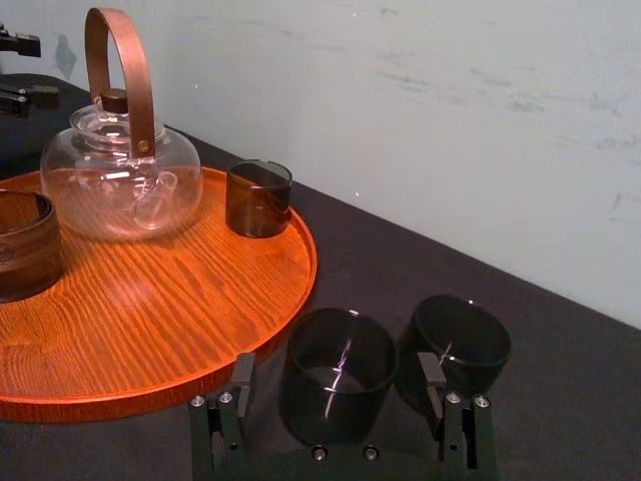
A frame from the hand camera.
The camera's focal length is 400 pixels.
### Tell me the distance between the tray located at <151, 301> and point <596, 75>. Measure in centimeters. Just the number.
41.8

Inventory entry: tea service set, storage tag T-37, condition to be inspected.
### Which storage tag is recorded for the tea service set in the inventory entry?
The storage tag recorded for the tea service set is T-37.

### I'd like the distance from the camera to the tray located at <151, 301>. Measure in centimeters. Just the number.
30.7

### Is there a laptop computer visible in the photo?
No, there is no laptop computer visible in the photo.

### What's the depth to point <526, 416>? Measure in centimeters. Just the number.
27.7

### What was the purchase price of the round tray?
The purchase price of the round tray cannot be determined from the photo.

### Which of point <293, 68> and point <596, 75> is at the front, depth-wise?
point <596, 75>

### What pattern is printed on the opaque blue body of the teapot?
The body of the teapot is not opaque blue but clear and transparent, and no printed pattern is visible on it.

